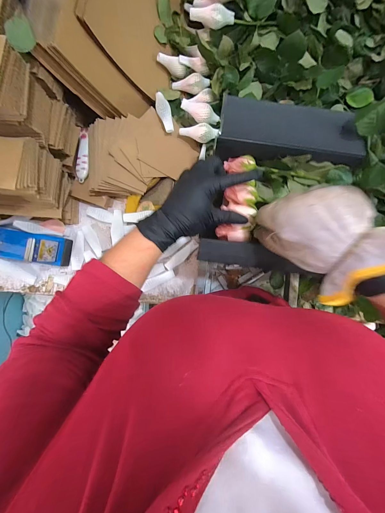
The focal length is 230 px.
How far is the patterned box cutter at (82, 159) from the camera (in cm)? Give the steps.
Opposite edges: (82, 129), (82, 183)
Actual span across the line of sight ≈ 11.5 cm
Span in pixels = 183 - 129 = 54 px
Distance = focal length · actual span / span in pixels = 230 · 11.5 / 54 = 49.0 cm
